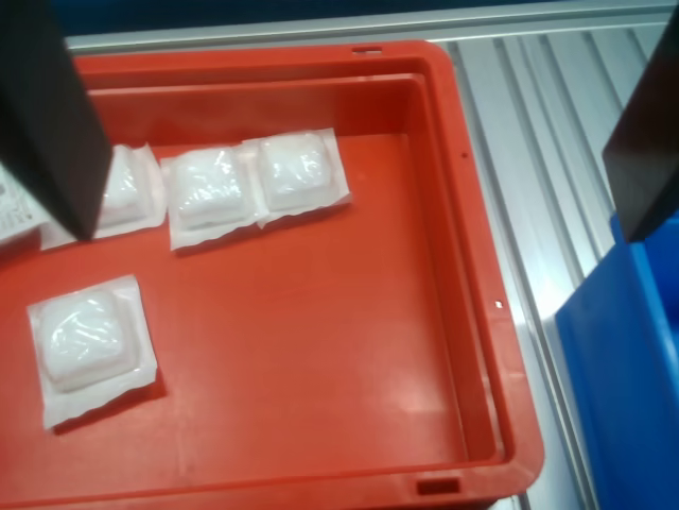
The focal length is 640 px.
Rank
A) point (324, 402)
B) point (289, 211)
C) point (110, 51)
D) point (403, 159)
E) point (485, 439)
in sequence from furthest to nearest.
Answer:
1. point (110, 51)
2. point (403, 159)
3. point (289, 211)
4. point (324, 402)
5. point (485, 439)

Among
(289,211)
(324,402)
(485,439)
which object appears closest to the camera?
(485,439)

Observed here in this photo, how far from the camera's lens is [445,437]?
1.322ft

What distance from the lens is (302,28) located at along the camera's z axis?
0.565 meters

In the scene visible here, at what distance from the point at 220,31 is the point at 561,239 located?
0.331m

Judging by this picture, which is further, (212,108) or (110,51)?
(110,51)

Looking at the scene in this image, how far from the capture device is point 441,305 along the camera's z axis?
0.438 m

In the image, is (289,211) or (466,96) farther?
(466,96)

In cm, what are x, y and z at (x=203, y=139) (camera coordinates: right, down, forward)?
(-10.4, -8.2, 49.3)

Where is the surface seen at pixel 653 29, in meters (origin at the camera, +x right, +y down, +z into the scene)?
(0.277, -0.193, 0.577)

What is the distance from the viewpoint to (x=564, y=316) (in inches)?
17.05

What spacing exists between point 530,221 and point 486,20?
0.663ft

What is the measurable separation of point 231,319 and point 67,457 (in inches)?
4.99

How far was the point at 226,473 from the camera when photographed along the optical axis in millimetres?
390

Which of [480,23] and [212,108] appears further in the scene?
[480,23]

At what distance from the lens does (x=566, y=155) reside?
511mm

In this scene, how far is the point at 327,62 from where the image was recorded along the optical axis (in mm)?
444

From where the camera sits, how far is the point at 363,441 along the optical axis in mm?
401

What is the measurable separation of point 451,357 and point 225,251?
0.172 metres

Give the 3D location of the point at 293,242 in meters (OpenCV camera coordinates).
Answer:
(-0.033, -0.004, 0.463)

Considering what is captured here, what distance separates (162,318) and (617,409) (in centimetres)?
28.6

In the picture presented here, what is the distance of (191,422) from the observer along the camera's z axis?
0.403 metres

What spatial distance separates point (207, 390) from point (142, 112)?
201 mm
